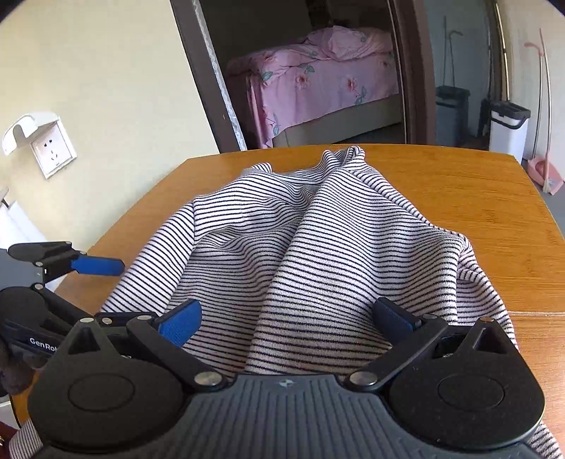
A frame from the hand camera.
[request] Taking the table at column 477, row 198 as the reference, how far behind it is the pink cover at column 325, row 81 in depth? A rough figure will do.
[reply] 101 cm
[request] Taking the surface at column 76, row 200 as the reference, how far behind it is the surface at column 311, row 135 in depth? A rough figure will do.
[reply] 94 cm
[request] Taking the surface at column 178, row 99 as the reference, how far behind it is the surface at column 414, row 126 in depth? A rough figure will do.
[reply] 47 cm
